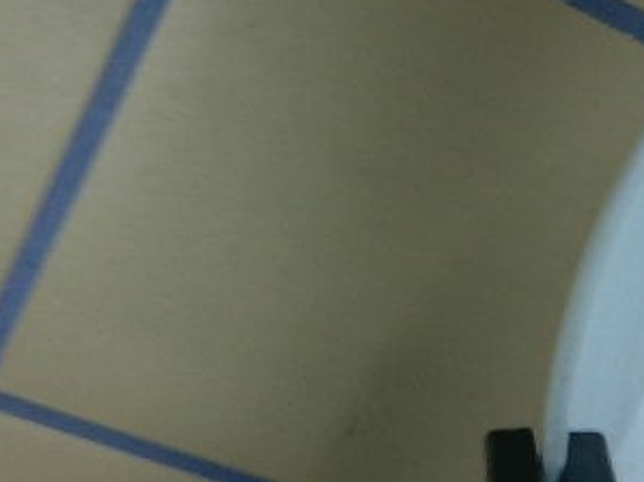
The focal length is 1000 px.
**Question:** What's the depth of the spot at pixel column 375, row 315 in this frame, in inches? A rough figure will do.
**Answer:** around 14 in

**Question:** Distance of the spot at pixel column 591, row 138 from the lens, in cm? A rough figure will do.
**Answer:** around 32 cm

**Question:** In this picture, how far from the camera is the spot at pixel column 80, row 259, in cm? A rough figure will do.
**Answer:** around 35 cm

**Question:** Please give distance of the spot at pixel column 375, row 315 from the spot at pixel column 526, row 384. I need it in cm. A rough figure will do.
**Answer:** around 6 cm

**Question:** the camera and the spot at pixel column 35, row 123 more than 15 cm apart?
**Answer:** yes

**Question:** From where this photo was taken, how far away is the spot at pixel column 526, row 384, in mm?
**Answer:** around 368 mm

